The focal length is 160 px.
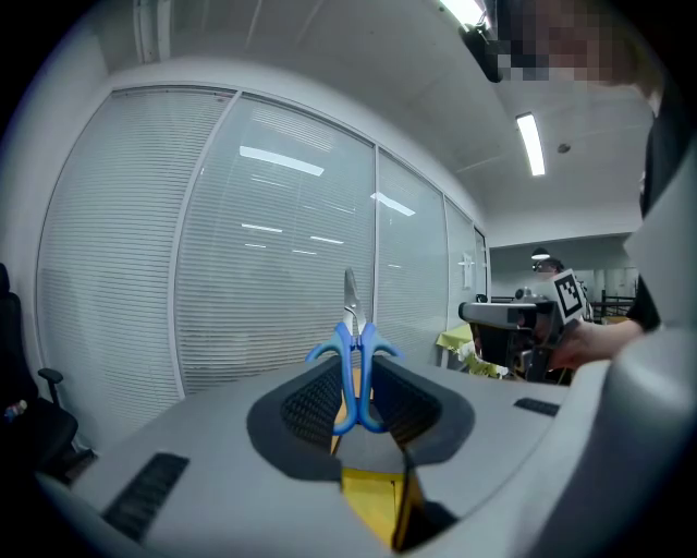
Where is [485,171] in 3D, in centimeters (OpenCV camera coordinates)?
(252.5, -199.3, 223.0)

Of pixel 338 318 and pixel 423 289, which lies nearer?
pixel 338 318

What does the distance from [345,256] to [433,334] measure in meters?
1.228

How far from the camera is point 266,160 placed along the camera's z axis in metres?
0.730

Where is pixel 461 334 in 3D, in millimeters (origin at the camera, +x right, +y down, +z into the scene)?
(1150, 580, 1466)

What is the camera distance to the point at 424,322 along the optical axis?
140.7cm

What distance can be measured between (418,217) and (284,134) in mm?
1264

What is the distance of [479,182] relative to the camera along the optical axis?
270.9 cm

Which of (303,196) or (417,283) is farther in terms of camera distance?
(417,283)

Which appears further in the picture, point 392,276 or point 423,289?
point 423,289

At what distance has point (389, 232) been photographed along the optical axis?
1.191 m

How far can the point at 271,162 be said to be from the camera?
747 mm

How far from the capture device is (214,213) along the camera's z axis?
0.605m

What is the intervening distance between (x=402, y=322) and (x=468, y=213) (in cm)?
236.5

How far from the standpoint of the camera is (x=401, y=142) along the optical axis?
137.6 centimetres

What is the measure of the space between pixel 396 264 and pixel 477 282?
2117mm

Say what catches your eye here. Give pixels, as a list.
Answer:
- scissors (351, 360)

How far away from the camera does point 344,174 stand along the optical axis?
3.283ft
